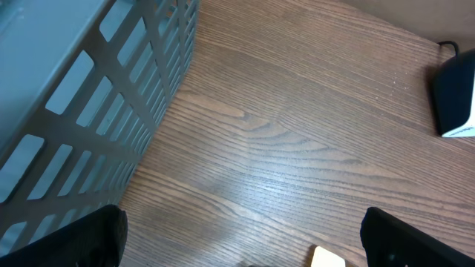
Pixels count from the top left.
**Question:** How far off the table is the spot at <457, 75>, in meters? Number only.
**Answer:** 0.05

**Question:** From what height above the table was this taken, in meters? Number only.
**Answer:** 0.33

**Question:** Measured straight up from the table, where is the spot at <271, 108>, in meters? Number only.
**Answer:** 0.00

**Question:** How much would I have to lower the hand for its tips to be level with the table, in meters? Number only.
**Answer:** 0.23

